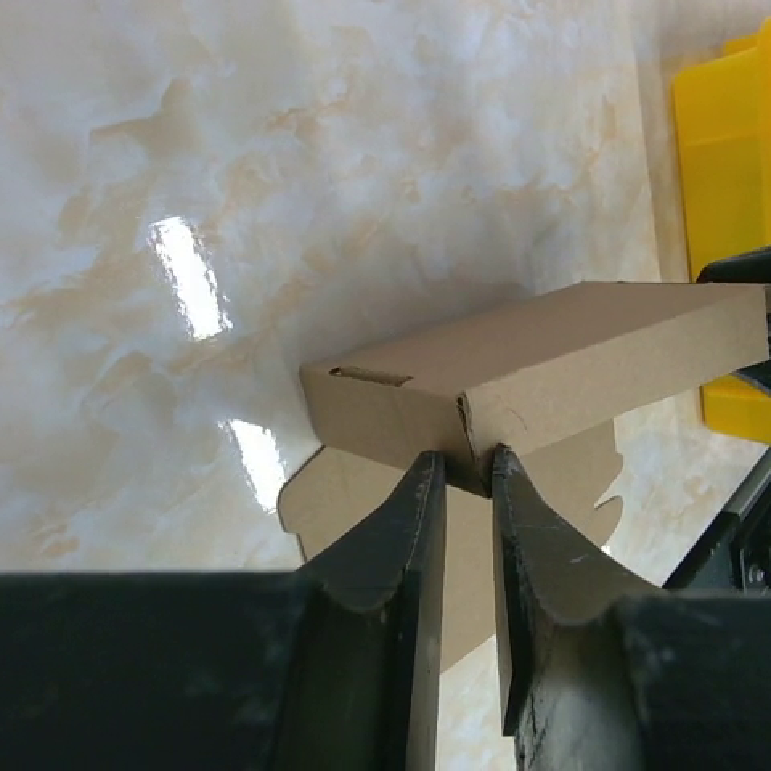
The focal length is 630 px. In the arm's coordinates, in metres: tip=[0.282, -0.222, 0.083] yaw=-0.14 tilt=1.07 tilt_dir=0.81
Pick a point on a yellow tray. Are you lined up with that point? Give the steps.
Yellow tray: pixel (731, 177)
Spot straight below the gripper: (369, 448)
Gap right in the image ≈ 0.234 m
Gap up in the image ≈ 0.115 m
Image right, in the arm's axes = (cos(yaw), sin(yaw)) = (cos(-0.14), sin(-0.14)) = (0.990, -0.140)
Image up, in the arm's axes = (-sin(yaw), cos(yaw)) = (0.140, 0.990)
Move = gap right × image right + gap up × image up = 0.234 × (0.990, -0.140) + 0.115 × (0.140, 0.990) = (0.248, 0.081) m
New position = tip + move = (0.282, -0.222) + (0.248, 0.081) = (0.530, -0.141) m
Distance to move = √(0.248² + 0.081²) = 0.261 m
Lined up (within 0.02 m)? 0.261 ≥ 0.02, so no
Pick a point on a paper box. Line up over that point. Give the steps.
Paper box: pixel (551, 378)
Spot straight below the gripper: (369, 448)
Gap right in the image ≈ 0.017 m
Gap up in the image ≈ 0.021 m
Image right, in the arm's axes = (cos(yaw), sin(yaw)) = (cos(-0.14), sin(-0.14)) = (0.990, -0.140)
Image up, in the arm's axes = (-sin(yaw), cos(yaw)) = (0.140, 0.990)
Move = gap right × image right + gap up × image up = 0.017 × (0.990, -0.140) + 0.021 × (0.140, 0.990) = (0.020, 0.018) m
New position = tip + move = (0.282, -0.222) + (0.020, 0.018) = (0.302, -0.204) m
Distance to move = √(0.020² + 0.018²) = 0.027 m
Lined up before moving (within 0.02 m)? 0.027 ≥ 0.02, so no
